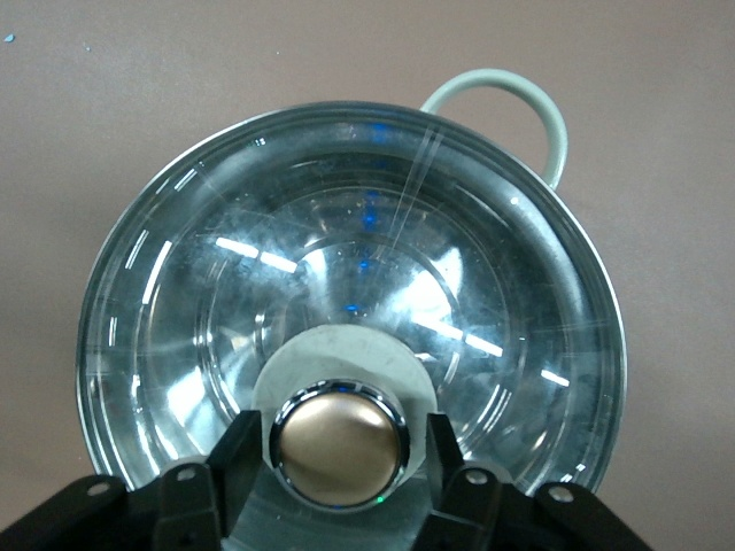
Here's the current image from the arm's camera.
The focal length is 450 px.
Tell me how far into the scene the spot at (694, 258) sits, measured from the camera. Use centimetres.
32.1 centimetres
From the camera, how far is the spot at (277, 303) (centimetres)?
23.0 centimetres
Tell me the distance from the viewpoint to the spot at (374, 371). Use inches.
6.2 inches
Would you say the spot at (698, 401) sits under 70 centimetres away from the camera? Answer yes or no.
yes
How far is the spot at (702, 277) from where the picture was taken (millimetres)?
323 millimetres
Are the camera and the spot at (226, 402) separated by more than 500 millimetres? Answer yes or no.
no
